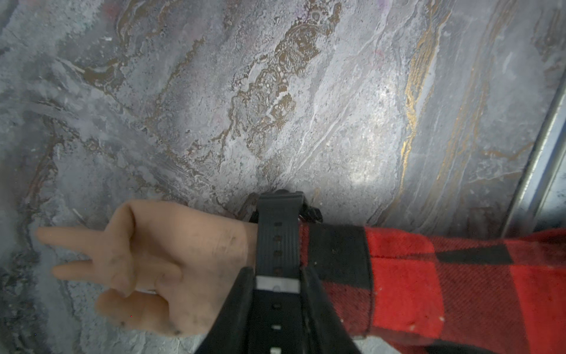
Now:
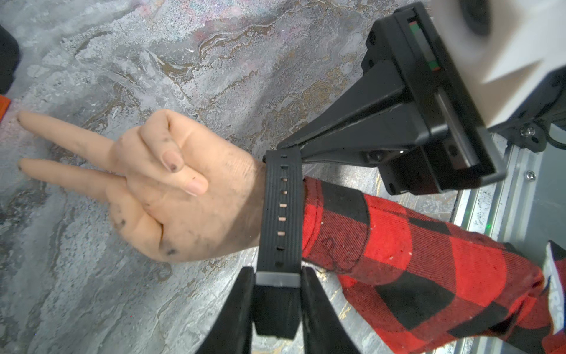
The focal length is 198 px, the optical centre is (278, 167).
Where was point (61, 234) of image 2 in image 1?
[67, 285]
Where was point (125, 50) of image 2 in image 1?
[33, 67]
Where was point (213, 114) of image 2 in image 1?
[164, 121]
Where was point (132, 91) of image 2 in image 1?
[64, 120]
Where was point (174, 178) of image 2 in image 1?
moved
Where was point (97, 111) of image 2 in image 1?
[40, 156]
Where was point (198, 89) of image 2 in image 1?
[136, 93]
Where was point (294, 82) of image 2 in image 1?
[259, 37]
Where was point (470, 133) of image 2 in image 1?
moved
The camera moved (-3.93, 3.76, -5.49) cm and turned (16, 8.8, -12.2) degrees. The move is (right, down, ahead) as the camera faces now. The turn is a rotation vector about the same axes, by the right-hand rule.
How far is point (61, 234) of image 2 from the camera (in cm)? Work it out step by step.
In image 1: (67, 285)
Lens distortion: small, but non-square pixels can throw off triangulation
Estimated depth: about 16.6 cm
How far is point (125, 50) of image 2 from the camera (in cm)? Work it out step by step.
In image 1: (33, 67)
Lens distortion: small, but non-square pixels can throw off triangulation
Estimated depth: about 19.1 cm
